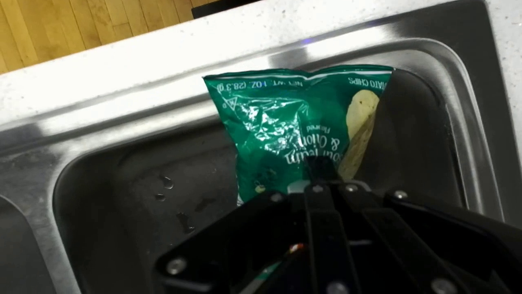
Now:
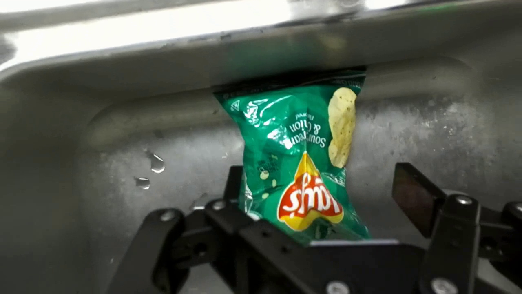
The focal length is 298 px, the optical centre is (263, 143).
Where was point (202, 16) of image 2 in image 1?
[185, 114]
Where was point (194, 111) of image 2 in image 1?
[187, 144]
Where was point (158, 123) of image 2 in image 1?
[163, 156]
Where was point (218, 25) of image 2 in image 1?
[195, 118]
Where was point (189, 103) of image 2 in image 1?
[183, 140]
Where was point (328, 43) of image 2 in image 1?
hidden
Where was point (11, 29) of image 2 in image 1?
[77, 137]
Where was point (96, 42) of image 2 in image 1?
[126, 137]
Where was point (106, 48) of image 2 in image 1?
[133, 140]
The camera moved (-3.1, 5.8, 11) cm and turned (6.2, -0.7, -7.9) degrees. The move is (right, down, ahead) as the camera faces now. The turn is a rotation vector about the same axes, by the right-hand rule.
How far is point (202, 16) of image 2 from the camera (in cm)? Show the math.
Match in image 1: (185, 114)
Lens distortion: small
With the camera's turn undone = (185, 114) rotated by (-6.2, 0.7, 7.9) degrees = (192, 136)
Shift in y = 136 − 16 = 120 px
Pixels from centre = 136 − 143 = -7 px
Depth = (focal length × move down − pixels from centre × move ahead) ÷ shift = (298 × 5.8 − (-7) × 11) ÷ 120 = (1728.4 − (-77)) ÷ 120 = 1805.4 ÷ 120 = 15.0 cm
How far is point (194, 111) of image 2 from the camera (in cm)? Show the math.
Match in image 1: (187, 144)
Lens distortion: small
With the camera's turn undone = (187, 144) rotated by (-6.2, 0.7, 7.9) degrees = (189, 166)
Shift in y = 166 − 111 = 55 px
Pixels from centre = 166 − 143 = 23 px
Depth = (focal length × move down − pixels from centre × move ahead) ÷ shift = (298 × 5.8 − 23 × 11) ÷ 55 = (1728.4 − 253) ÷ 55 = 1475.4 ÷ 55 = 26.8 cm
